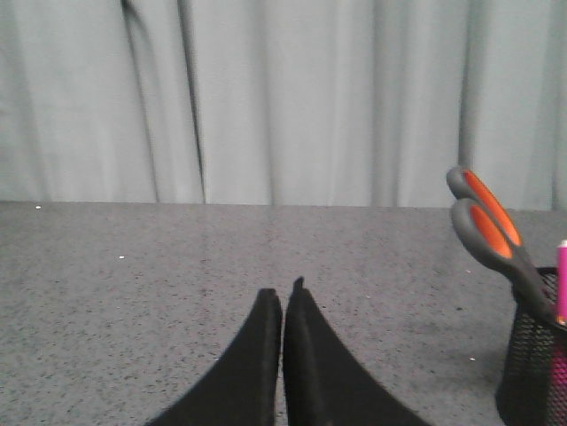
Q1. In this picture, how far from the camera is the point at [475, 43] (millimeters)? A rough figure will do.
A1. 636

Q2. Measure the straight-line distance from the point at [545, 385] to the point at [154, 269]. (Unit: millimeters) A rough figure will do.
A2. 378

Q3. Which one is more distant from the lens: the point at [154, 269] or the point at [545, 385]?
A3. point at [154, 269]

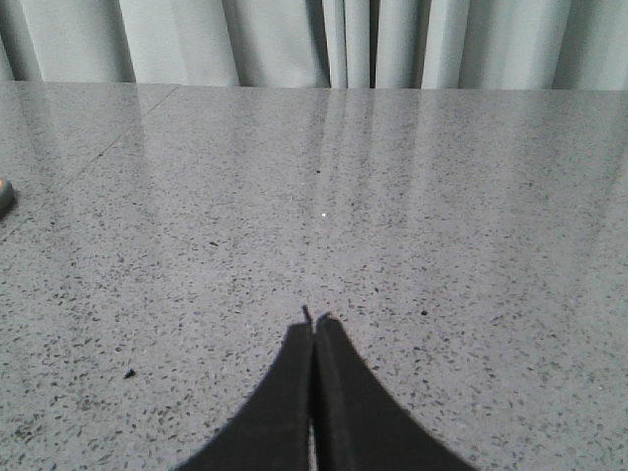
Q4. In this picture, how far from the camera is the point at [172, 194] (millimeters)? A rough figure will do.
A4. 346

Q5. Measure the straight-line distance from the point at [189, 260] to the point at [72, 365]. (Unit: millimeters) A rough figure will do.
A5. 83

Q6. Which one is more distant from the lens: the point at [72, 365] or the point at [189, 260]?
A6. point at [189, 260]

